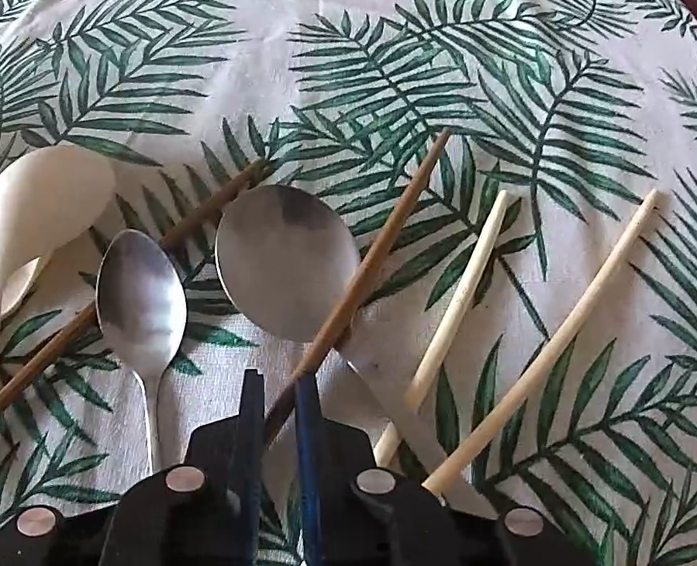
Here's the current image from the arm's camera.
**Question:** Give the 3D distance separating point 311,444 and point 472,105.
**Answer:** 158 mm

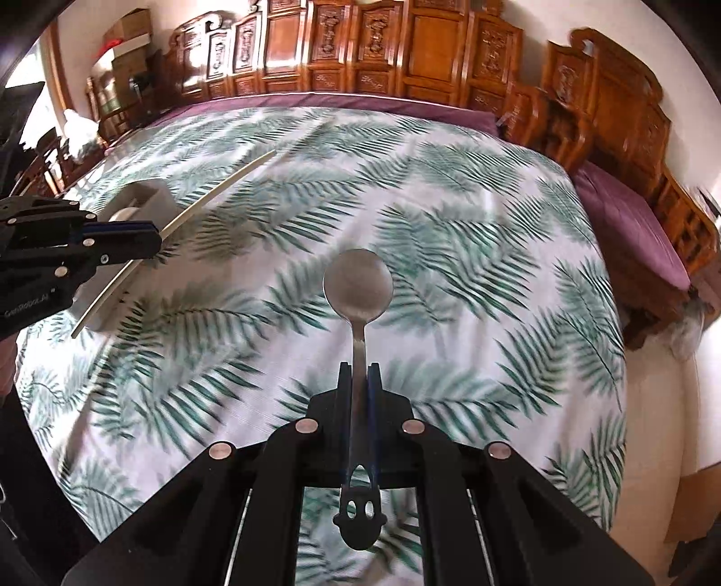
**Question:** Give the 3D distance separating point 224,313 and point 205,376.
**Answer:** 59 mm

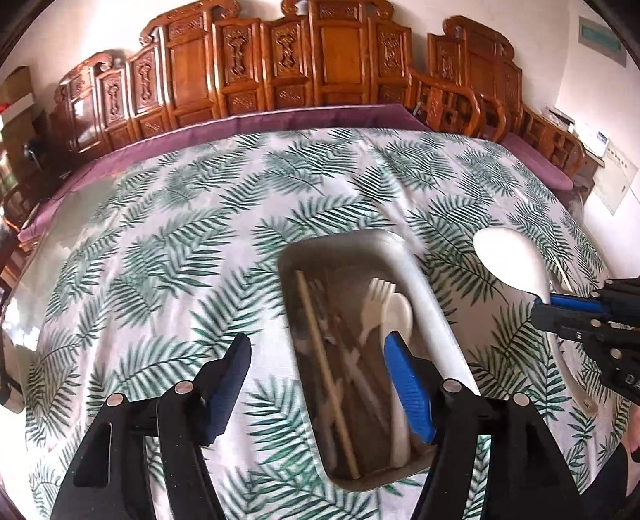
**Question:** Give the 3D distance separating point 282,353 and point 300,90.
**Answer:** 1145 mm

